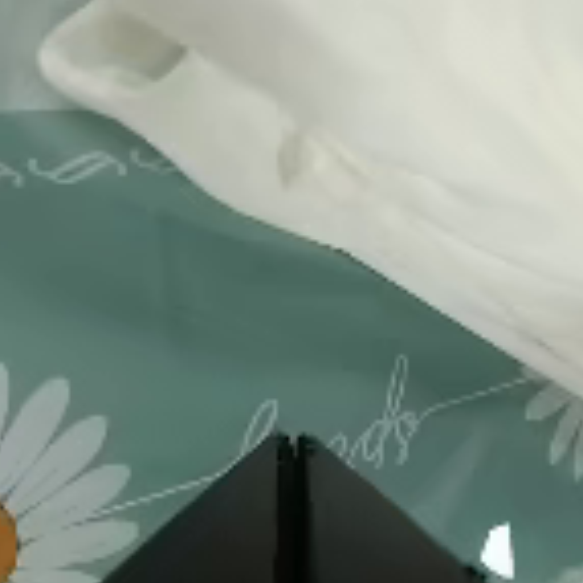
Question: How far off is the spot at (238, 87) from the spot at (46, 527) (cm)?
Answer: Approximately 16.3 centimetres.

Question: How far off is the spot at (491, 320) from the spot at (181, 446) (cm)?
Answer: Approximately 14.9 centimetres.

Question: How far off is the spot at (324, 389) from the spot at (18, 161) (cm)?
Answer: Approximately 14.2 centimetres.

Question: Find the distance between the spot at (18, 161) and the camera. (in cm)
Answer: Maybe 30.6 centimetres.

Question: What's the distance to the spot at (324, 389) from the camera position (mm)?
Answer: It's roughly 375 millimetres from the lens.

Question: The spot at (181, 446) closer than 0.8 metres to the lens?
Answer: yes

